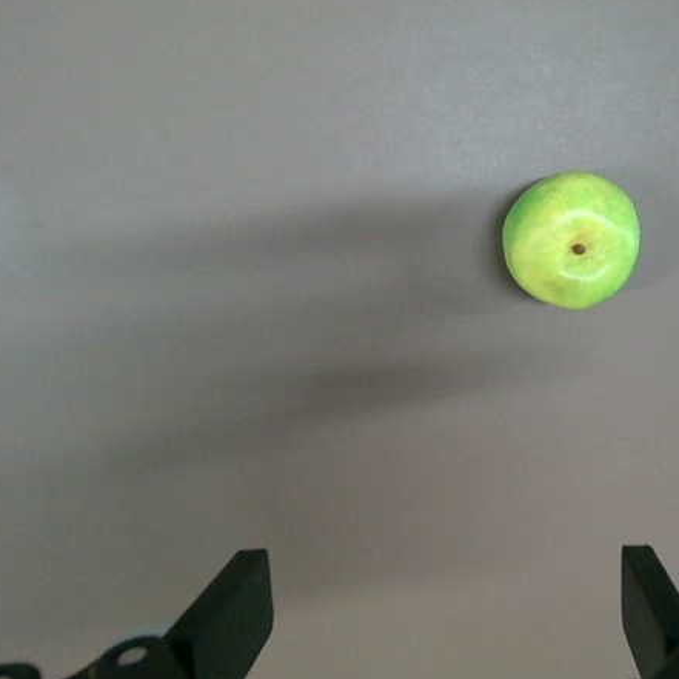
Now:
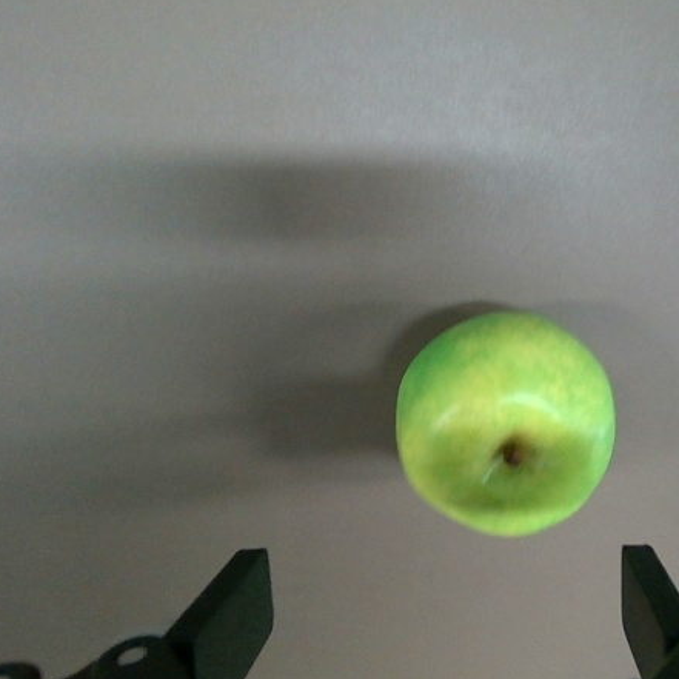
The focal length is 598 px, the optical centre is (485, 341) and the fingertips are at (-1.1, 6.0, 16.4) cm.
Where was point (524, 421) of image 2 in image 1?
[583, 223]
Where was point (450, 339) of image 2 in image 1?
[530, 190]
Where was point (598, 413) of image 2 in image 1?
[626, 214]
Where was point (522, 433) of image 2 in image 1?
[583, 232]
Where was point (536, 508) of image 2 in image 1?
[597, 281]
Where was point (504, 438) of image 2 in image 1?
[572, 236]
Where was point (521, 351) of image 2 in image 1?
[575, 184]
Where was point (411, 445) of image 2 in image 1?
[518, 252]
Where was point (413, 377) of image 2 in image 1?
[512, 216]
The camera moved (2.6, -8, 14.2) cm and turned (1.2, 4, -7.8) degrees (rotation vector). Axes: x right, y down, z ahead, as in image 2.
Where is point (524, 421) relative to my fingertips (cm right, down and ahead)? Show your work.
Match in image 1: (583, 223)
Lens distortion: small
Corrected for the turn = (583, 223) rotated by (-1.2, -4, 7.8) degrees = (554, 248)
Shift in y = 248 - 421 = -173 px
Pixels from centre = 248 - 341 = -93 px
Depth = (focal length * move down - pixels from centre * move ahead) / shift = (598 * (-8) - (-93) * 14.2) / (-173) = (-4784 - (-1320.6)) / (-173) = -3463.4 / (-173) = 20.0 cm
Right of the camera = (x - centre x) * depth / focal length = (524 - 485) * 20.0 / 598 = 1.3 cm
Down from the camera = (y - centre y) * depth / focal length = (421 - 341) * 20.0 / 598 = 2.7 cm
From the fingertips = (right, down, depth) - fingertips = (1.3, 2.7, 20.0) - (-1.1, 6.0, 16.4) = (2.4, -3.3, 3.6) cm
Would the fingertips close on that exact spot? no
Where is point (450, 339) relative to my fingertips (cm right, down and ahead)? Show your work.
Match in image 1: (530, 190)
Lens distortion: small
Corrected for the turn = (530, 190) rotated by (-1.2, -4, 7.8) degrees = (507, 208)
Shift in y = 208 - 339 = -131 px
Pixels from centre = 208 - 341 = -133 px
Depth = (focal length * move down - pixels from centre * move ahead) / shift = (598 * (-8) - (-133) * 14.2) / (-131) = (-4784 - (-1888.6)) / (-131) = -2895.4 / (-131) = 22.1 cm
Right of the camera = (x - centre x) * depth / focal length = (450 - 485) * 22.1 / 598 = -1.3 cm
Down from the camera = (y - centre y) * depth / focal length = (339 - 341) * 22.1 / 598 = -0.1 cm
From the fingertips = (right, down, depth) - fingertips = (-1.3, -0.1, 22.1) - (-1.1, 6.0, 16.4) = (-0.2, -6.1, 5.7) cm
Would the fingertips close on that exact spot? no
